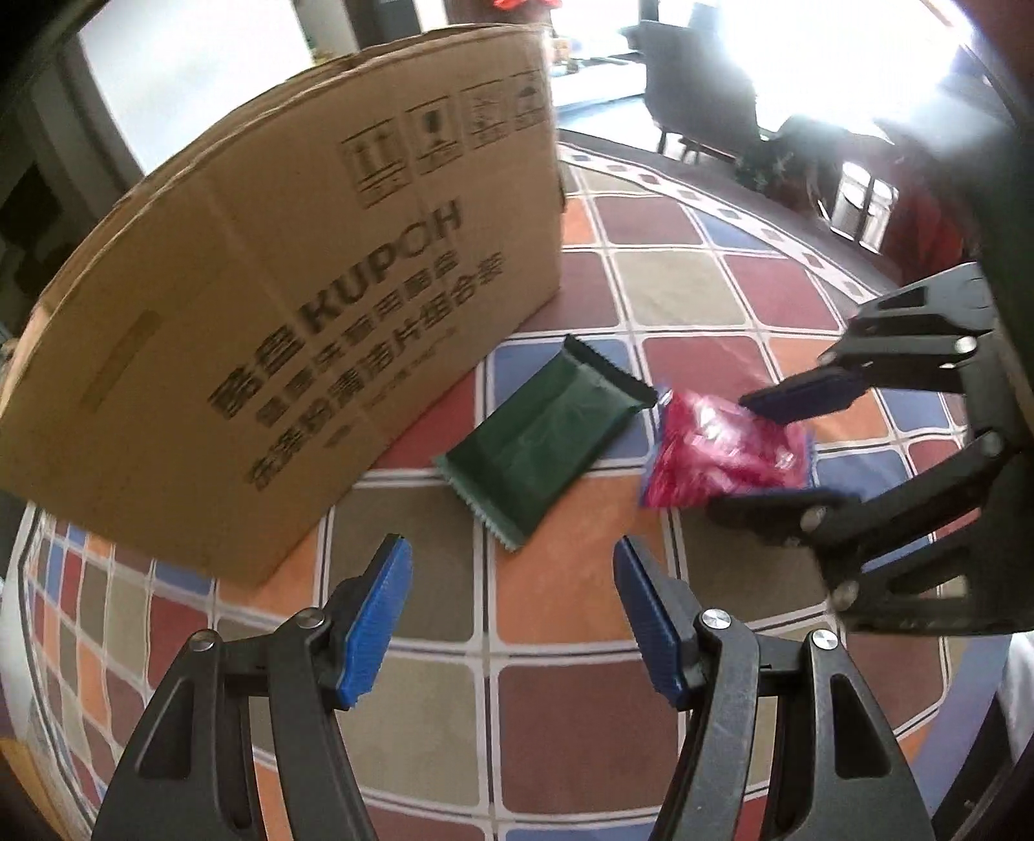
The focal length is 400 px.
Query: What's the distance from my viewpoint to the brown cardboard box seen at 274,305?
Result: I'd estimate 91 mm.
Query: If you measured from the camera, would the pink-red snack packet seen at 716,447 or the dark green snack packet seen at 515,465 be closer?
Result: It's the pink-red snack packet.
